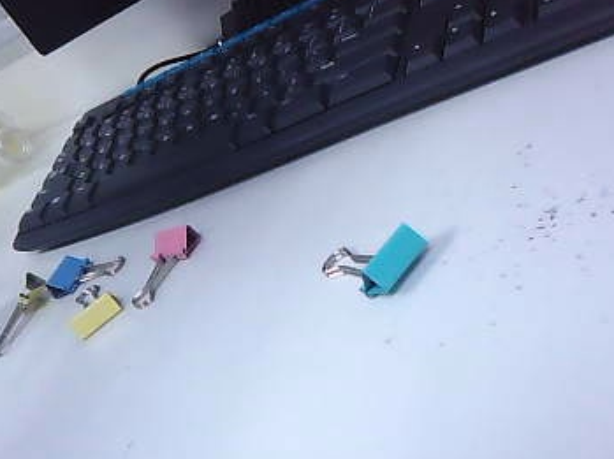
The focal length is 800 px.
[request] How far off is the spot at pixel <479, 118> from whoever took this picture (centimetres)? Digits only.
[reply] 35.2
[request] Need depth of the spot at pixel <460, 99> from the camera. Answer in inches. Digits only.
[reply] 14.8
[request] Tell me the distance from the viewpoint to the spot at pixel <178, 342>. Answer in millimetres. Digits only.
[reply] 344
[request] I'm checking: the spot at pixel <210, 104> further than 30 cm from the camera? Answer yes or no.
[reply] Yes.
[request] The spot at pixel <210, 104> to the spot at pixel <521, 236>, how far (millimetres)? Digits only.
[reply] 257
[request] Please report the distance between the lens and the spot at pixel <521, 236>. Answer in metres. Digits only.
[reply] 0.275
